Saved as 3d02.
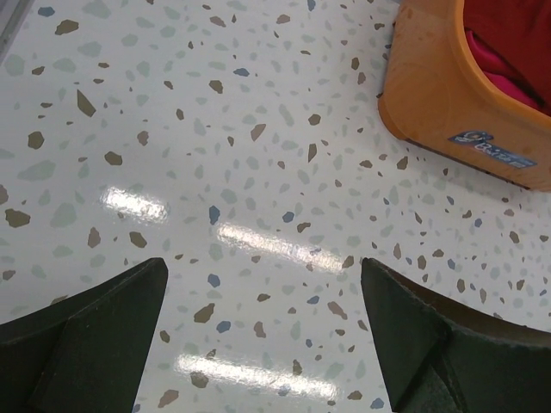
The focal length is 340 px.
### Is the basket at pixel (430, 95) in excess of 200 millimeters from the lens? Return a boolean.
true

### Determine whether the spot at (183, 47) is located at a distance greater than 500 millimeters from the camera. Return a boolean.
false

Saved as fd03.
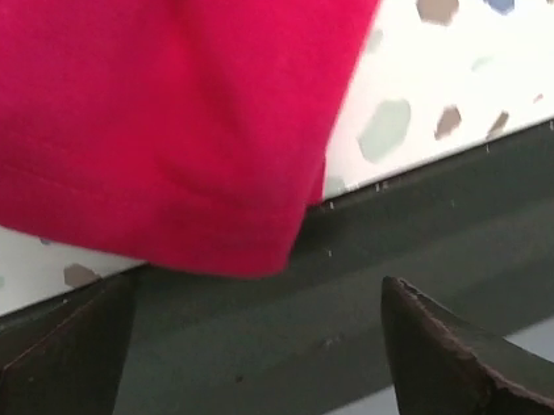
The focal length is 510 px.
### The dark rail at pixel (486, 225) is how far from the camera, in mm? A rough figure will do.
190 millimeters

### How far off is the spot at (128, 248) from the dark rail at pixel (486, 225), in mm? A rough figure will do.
132 millimeters

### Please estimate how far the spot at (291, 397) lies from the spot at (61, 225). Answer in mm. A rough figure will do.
135 millimeters

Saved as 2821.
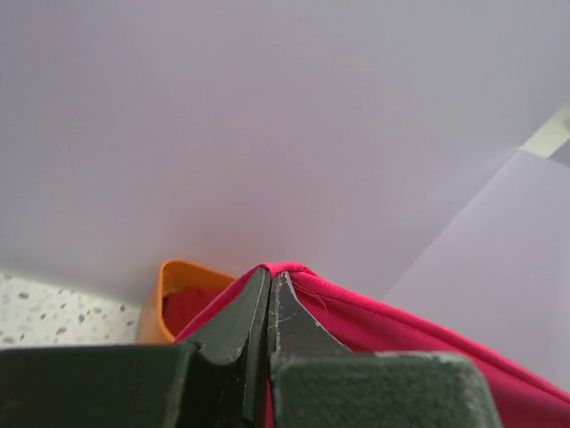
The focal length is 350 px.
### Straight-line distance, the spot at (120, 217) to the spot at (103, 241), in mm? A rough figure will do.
77 millimeters

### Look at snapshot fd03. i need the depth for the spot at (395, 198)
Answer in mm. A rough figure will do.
169 millimeters

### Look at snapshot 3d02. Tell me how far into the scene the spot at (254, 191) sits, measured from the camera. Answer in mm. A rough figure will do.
400 millimeters

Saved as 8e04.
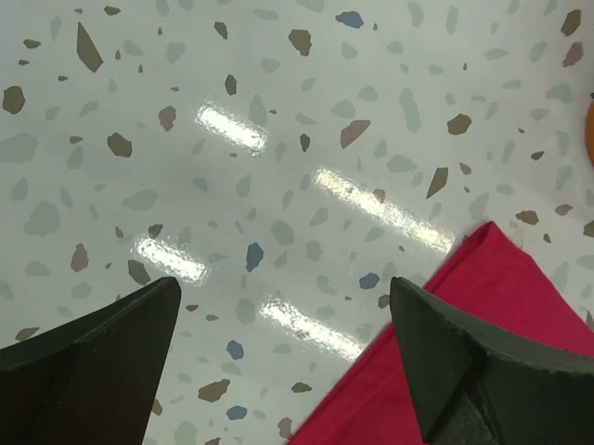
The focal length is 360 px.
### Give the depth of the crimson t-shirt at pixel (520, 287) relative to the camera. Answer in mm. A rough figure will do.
282 millimeters

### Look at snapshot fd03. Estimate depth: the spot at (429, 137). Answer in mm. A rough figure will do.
160 millimeters

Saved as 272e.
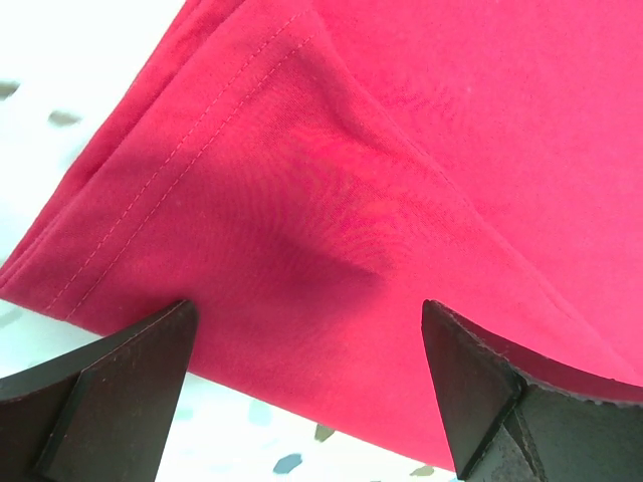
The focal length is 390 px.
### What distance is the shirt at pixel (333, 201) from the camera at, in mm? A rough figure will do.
148 millimeters

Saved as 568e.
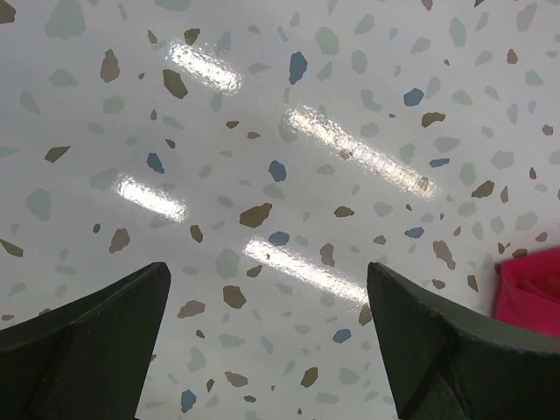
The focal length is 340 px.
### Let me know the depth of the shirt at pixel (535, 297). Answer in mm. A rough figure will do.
245 millimeters

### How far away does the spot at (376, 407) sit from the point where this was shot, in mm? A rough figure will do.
300 millimeters

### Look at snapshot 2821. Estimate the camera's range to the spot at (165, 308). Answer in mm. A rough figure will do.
772 millimeters

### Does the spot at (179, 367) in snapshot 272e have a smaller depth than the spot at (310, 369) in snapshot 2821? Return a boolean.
false

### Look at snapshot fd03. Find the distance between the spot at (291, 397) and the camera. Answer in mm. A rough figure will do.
213 millimeters

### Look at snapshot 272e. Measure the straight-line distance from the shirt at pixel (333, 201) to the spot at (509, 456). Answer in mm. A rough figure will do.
97 millimeters

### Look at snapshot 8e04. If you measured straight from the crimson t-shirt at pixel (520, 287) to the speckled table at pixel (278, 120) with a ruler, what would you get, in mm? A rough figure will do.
227 millimeters

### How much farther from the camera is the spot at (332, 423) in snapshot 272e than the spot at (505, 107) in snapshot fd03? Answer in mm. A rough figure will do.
25 millimeters

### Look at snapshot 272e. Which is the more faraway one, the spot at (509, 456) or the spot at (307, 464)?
the spot at (307, 464)

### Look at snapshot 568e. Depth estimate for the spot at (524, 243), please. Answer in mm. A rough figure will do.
285 millimeters

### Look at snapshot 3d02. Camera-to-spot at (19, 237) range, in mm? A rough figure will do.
325 millimeters

